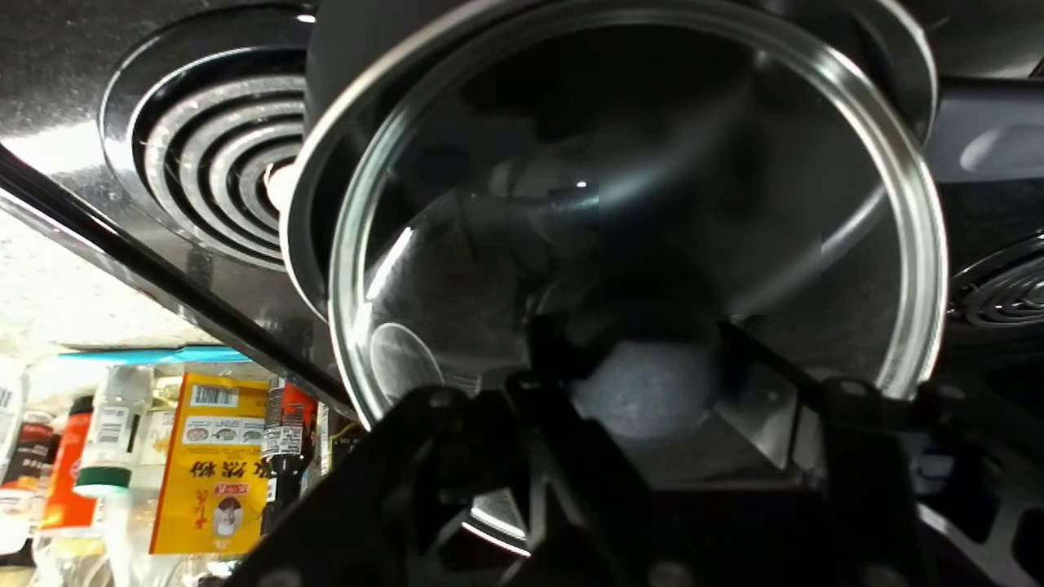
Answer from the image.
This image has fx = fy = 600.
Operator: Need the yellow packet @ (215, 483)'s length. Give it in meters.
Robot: 0.164 meters
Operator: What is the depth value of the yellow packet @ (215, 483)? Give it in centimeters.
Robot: 57.4 centimeters
